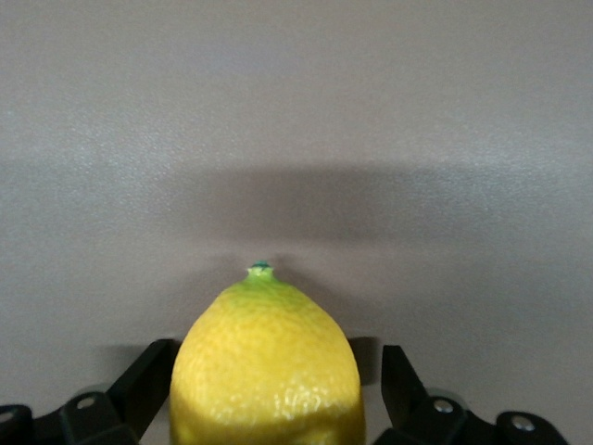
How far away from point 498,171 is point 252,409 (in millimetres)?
129

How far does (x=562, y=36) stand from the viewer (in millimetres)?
143

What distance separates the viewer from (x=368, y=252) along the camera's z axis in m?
0.15

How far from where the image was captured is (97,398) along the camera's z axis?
10.6cm

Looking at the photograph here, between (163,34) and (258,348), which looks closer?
(258,348)

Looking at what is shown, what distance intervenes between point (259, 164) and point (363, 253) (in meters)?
0.05

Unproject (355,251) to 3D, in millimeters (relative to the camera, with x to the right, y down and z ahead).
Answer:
(23, 10, 145)

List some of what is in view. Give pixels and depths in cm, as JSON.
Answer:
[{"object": "lemon", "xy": [267, 361], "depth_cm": 9.6}]

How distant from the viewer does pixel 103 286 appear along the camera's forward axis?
13.8cm

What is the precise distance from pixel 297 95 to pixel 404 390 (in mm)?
111

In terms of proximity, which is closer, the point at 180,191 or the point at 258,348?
the point at 258,348

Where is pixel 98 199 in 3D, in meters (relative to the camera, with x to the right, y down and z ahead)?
(-0.076, -0.010, 0.134)

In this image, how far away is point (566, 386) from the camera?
16.0cm

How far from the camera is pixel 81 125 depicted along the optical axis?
0.13 metres

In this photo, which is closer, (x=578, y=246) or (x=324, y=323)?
(x=324, y=323)

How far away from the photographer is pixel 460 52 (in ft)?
0.46

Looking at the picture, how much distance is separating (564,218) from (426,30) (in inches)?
3.83

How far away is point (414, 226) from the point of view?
14.6cm
